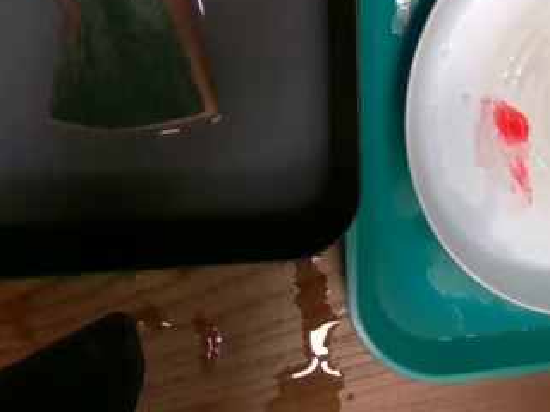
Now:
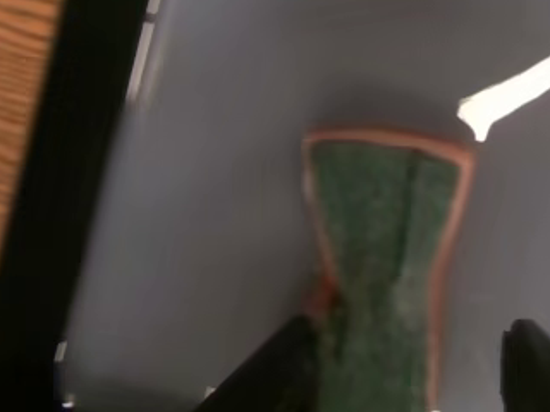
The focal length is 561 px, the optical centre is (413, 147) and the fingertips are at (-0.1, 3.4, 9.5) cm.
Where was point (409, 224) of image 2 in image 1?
out of view
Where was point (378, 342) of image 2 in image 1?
[125, 42]
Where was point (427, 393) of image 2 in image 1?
[196, 84]
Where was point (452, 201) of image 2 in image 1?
out of view
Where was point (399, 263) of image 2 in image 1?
out of view
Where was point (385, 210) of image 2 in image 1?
out of view
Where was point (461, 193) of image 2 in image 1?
out of view
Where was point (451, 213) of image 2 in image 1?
out of view
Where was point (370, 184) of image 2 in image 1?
out of view
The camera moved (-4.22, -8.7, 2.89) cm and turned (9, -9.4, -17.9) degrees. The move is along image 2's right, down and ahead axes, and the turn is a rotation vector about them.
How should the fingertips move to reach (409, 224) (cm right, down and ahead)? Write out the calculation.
In image 1: out of view, so can't triangulate
Depth by eye ~ 16.5 cm
Right of the camera = (x - centre x) * depth / focal length = (409 - 413) * 16.5 / 561 = -0.1 cm
Down from the camera = (y - centre y) * depth / focal length = (224 - 147) * 16.5 / 561 = 2.3 cm
From the fingertips = (right, down, depth) - fingertips = (-0.1, 2.3, 16.5) - (-0.1, 3.4, 9.5) = (0.0, -1.1, 7.0) cm
If I closed now, would that point be between the fingertips? no
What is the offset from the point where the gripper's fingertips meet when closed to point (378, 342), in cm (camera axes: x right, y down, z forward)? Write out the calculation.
In image 1: (125, 42)
Lens distortion: small
Without the rotation = (125, 42) rotated by (-9, 9.4, 17.9) degrees = (266, 71)
Shift in y = 71 - 342 = -271 px
Pixels from centre = 71 - 147 = -76 px
Depth = (focal length * move down - pixels from centre * move ahead) / shift = (561 * (-8.7) - (-76) * 2.89) / (-271) = (-4880.7 - (-219.64)) / (-271) = -4661.06 / (-271) = 17.2 cm
Right of the camera = (x - centre x) * depth / focal length = (378 - 413) * 17.2 / 561 = -1.1 cm
Down from the camera = (y - centre y) * depth / focal length = (342 - 147) * 17.2 / 561 = 6.0 cm
From the fingertips = (right, down, depth) - fingertips = (-1.1, 6.0, 17.2) - (-0.1, 3.4, 9.5) = (-1.0, 2.6, 7.7) cm
If I closed now, would that point be between the fingertips? no
